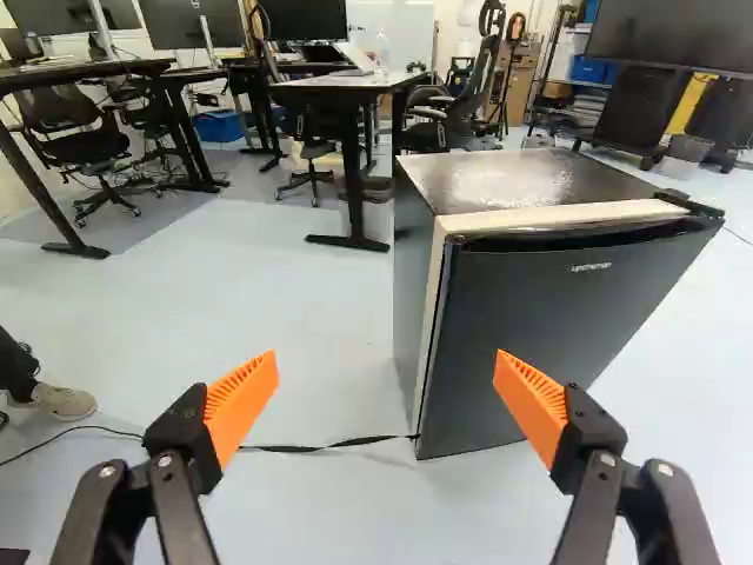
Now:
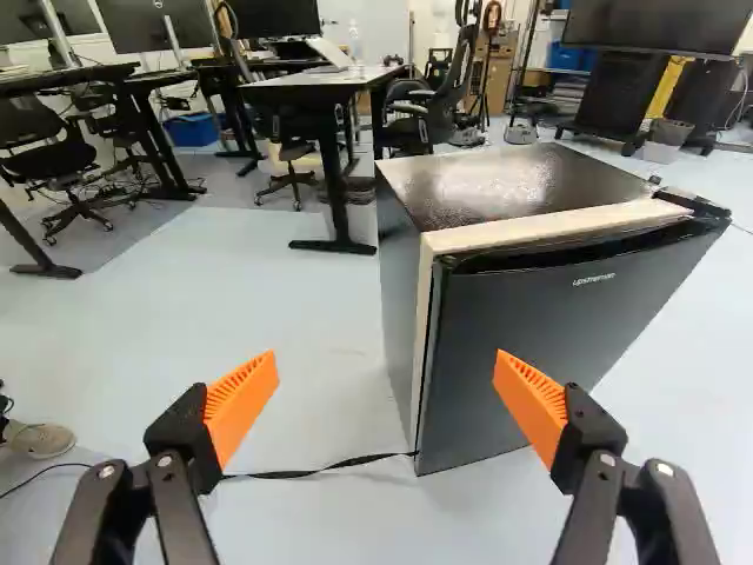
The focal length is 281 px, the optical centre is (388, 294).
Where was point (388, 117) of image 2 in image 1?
[408, 121]
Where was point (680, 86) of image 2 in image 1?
[702, 103]
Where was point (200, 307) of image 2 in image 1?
[219, 292]
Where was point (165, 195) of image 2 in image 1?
[190, 187]
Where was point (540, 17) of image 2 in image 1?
[564, 29]
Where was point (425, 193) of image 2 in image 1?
[441, 185]
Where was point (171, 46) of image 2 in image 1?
[205, 45]
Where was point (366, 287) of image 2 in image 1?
[378, 282]
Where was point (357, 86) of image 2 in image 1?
[381, 89]
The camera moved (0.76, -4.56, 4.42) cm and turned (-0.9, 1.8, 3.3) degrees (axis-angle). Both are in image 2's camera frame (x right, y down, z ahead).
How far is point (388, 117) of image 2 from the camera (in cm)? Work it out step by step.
Match in image 1: (408, 121)
Lens distortion: small
With the camera's turn undone = (408, 121) rotated by (0.9, -1.8, -3.3) degrees = (389, 114)
Parallax in y = 114 - 117 = -3 px, too small to triangulate
Estimated depth ≈ 210.8 cm
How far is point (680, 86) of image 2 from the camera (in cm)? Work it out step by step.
Match in image 1: (702, 103)
Lens distortion: too large to triangulate
Estimated depth ≈ 331.8 cm
